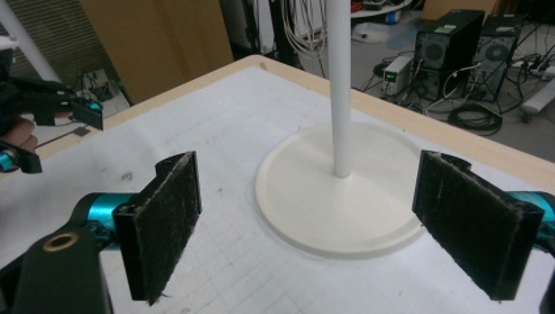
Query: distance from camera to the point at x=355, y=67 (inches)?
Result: 79.1 in
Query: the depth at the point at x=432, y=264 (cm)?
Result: 24.7 cm
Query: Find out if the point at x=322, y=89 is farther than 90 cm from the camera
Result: No
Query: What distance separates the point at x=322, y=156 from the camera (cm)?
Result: 36.1 cm
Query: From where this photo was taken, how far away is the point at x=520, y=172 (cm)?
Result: 31.2 cm
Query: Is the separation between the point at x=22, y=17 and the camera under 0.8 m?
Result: No
